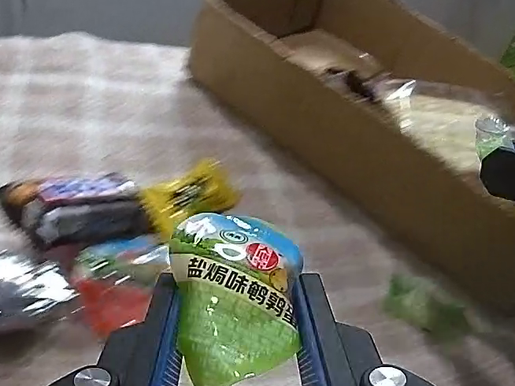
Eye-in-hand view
**Question:** Ignore everything else; how wide is the green snack packet at 233,266? No need to be exact.
**Answer:** 25 mm.

**Question:** Between the cardboard box at 469,245 and the yellow packet at 202,188, what's the distance? No need to be exact.
**Answer:** 141 mm.

**Question:** From this vantage point, how far off is the cardboard box? No need to be exact.
**Answer:** 229 mm.

